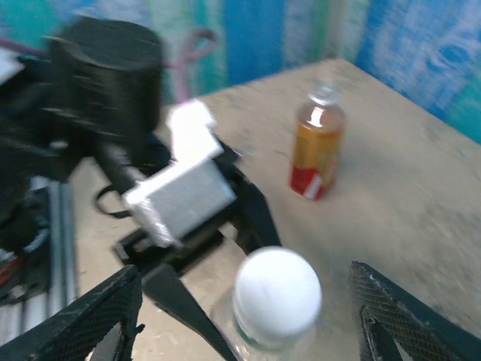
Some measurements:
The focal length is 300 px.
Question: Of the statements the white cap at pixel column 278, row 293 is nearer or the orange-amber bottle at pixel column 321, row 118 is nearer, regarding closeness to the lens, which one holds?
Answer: the white cap is nearer

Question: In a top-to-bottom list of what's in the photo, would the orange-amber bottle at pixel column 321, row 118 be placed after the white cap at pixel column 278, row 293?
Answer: no

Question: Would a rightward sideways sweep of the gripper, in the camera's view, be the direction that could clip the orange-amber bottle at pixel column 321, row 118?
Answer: yes

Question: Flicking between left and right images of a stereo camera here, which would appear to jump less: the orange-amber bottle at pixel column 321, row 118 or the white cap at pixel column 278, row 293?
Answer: the orange-amber bottle

